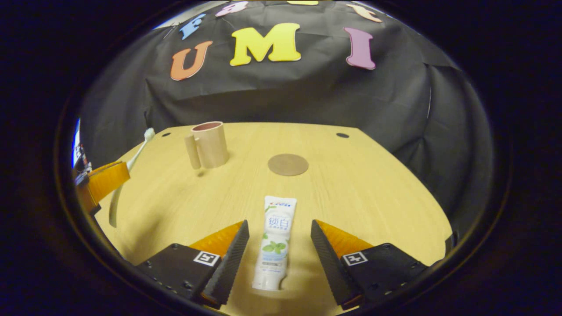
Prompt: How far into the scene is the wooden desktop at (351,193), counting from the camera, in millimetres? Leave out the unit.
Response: 227

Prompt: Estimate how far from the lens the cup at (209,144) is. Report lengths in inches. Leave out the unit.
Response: 10.0

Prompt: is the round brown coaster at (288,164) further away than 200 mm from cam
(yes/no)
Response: yes

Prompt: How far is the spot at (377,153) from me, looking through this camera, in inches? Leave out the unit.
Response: 14.9

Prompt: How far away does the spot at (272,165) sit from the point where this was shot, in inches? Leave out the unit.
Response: 12.0

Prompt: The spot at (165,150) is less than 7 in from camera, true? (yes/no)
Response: no

